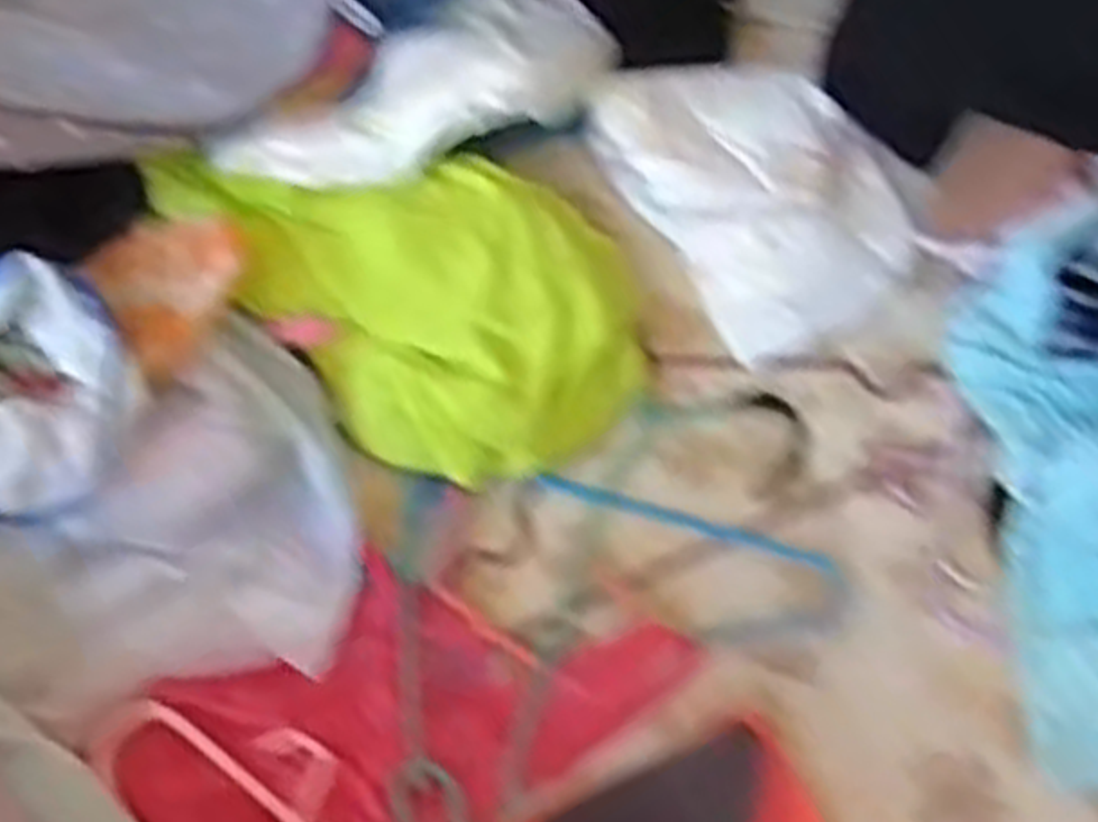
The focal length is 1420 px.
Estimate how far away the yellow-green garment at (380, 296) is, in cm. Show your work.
Endpoints: (175, 153), (471, 491)
Physical size: about 20.5 cm
Apparent size = sqrt((471 - 175)^2 + (491 - 153)^2) = 449 px
Distance from the camera = focal length * physical size / apparent size = 1420 * 20.5 / 449 = 64.8 cm
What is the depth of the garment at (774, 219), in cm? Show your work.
Endpoints: (645, 70), (839, 343)
Physical size: about 16.5 cm
Apparent size = sqrt((839 - 645)^2 + (343 - 70)^2) = 335 px
Distance from the camera = focal length * physical size / apparent size = 1420 * 16.5 / 335 = 69.9 cm
